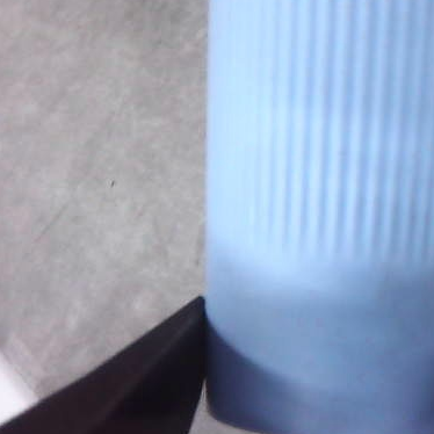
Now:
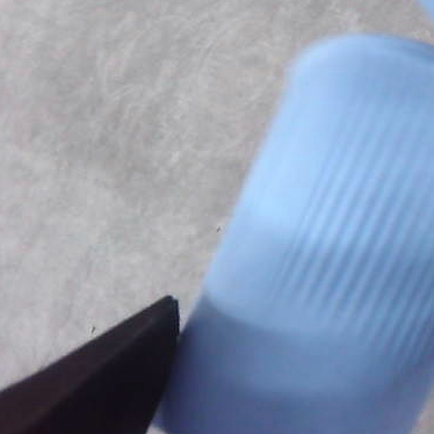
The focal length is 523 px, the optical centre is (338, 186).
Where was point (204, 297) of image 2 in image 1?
moved
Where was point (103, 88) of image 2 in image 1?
out of view
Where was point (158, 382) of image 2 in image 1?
on the gripper
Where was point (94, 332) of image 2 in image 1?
[114, 185]
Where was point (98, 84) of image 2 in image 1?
out of view
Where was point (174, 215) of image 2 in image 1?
[198, 85]
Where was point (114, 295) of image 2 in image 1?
[135, 154]
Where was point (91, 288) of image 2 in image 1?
[111, 148]
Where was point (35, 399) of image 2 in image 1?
on the gripper
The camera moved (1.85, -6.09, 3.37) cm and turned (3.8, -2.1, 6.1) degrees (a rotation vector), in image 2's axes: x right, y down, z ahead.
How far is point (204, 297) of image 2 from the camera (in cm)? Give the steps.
Same point in image 1: it moved, so can't triangulate
Estimated depth ≈ 11.6 cm
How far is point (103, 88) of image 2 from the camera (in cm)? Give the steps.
Same point in image 1: out of view, so can't triangulate
Estimated depth ≈ 47.2 cm
